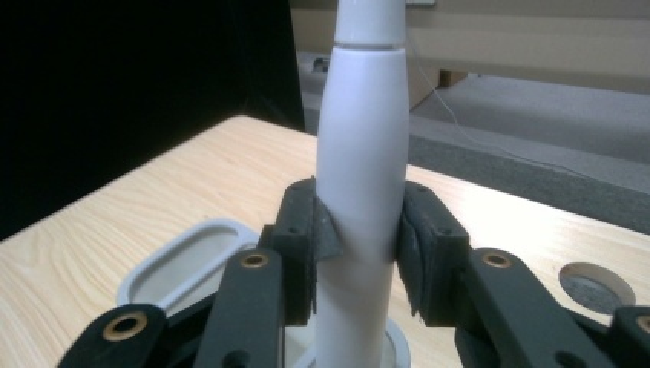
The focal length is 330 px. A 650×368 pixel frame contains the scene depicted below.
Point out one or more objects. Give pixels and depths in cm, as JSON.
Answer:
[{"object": "white handle", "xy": [361, 190], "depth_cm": 8.6}]

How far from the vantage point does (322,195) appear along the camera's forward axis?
0.305 feet

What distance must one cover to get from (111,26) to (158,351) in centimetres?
100.6

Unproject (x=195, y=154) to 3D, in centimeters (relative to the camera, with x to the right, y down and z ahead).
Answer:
(-19.1, -4.4, 49.4)

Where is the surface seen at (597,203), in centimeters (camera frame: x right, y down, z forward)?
(99.9, 7.1, 121.0)

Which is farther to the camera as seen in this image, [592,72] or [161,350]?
[592,72]

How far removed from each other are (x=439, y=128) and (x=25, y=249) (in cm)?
160.9

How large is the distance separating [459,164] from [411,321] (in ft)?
4.41

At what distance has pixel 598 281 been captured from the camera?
0.925 ft

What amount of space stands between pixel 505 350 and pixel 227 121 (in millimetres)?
565

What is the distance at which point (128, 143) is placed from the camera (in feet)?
3.06

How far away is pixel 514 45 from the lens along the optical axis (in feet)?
4.12

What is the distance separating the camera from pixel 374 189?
0.282ft

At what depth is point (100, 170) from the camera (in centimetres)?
89.1

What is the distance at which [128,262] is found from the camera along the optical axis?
1.114 ft

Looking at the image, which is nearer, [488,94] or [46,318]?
[46,318]

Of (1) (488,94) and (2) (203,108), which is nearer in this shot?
(2) (203,108)

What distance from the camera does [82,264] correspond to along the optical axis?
345 mm
